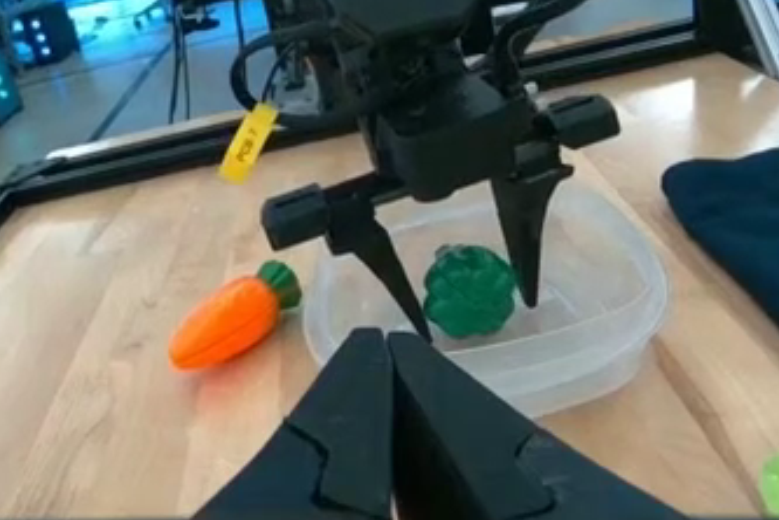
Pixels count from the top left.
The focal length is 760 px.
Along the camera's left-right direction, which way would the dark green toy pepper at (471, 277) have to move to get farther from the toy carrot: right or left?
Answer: right
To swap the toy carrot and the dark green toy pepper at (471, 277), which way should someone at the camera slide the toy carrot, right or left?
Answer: right
